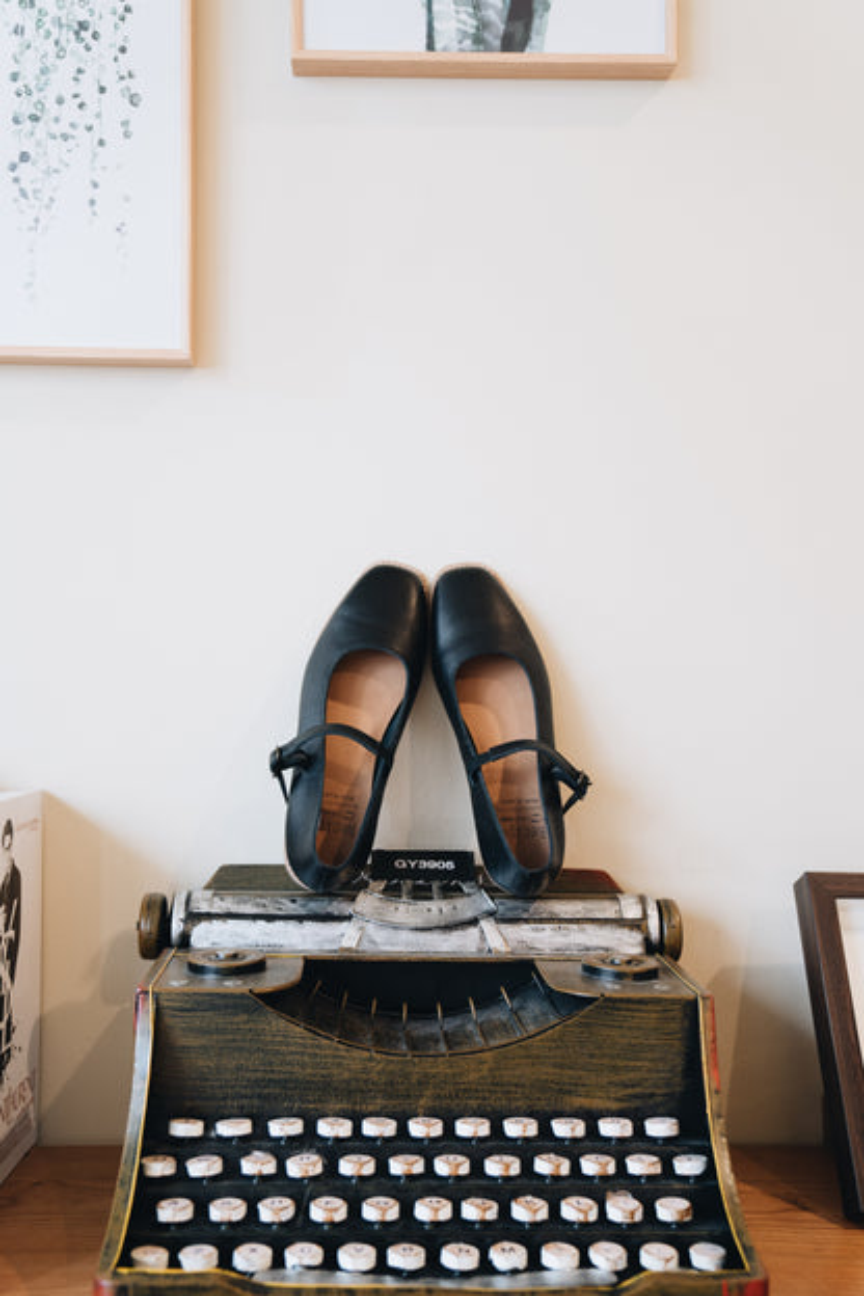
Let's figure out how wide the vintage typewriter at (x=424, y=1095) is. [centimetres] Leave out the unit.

33.7

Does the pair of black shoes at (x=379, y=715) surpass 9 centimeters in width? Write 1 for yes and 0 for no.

1

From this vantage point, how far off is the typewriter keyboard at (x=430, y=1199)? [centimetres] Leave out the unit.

81.1

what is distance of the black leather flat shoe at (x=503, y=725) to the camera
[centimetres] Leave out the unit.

105.7

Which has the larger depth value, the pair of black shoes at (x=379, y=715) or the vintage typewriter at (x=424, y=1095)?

pair of black shoes

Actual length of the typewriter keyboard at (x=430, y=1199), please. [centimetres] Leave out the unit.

33.0

